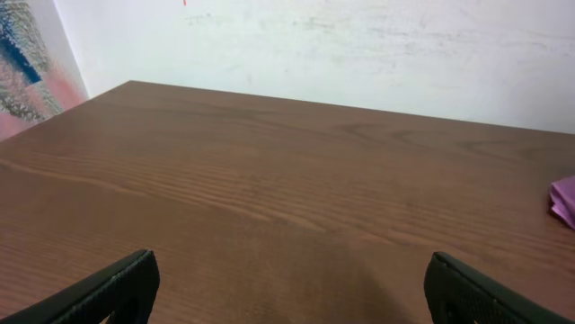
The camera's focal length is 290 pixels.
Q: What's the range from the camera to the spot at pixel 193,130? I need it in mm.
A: Its depth is about 507 mm.
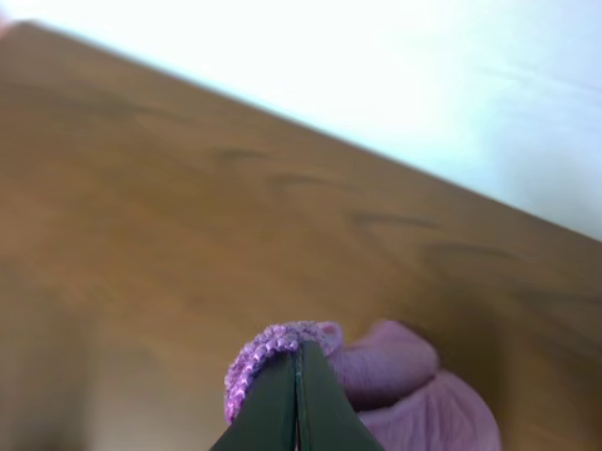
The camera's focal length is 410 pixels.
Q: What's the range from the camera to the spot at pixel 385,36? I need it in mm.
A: Its depth is about 435 mm.
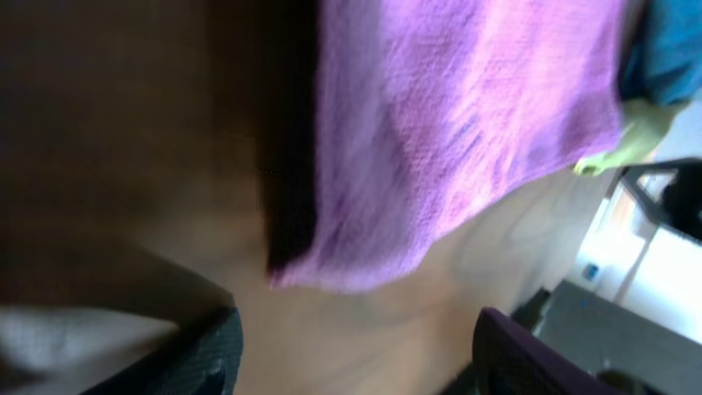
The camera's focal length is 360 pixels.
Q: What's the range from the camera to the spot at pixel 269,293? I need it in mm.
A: Its depth is about 106 mm.
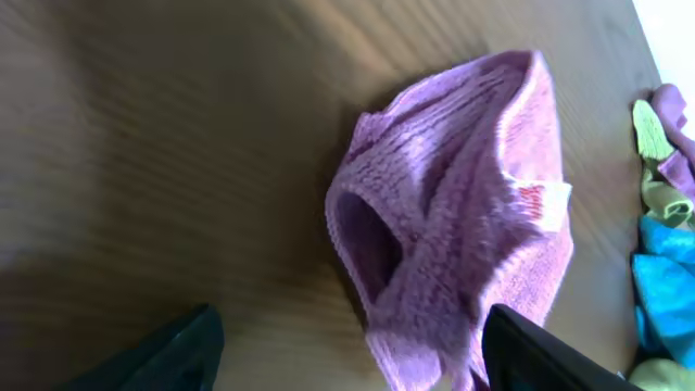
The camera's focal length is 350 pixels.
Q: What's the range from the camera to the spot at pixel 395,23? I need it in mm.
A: Its depth is about 158 mm.
